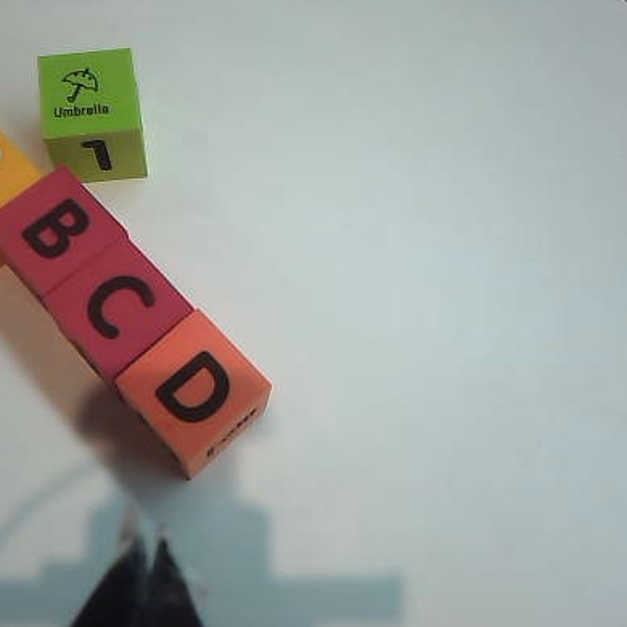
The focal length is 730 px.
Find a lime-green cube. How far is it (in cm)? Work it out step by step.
Location: (92, 108)
Endpoints: (84, 52), (96, 180)
Span in pixels = sqrt((96 - 84)**2 + (180 - 52)**2) = 129 px
Actual span ~ 6.9 cm
Depth = focal length * actual span / span in pixels = 730 * 6.9 / 129 = 39.0 cm
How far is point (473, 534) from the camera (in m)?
0.35
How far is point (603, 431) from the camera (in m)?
0.37
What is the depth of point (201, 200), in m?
0.42
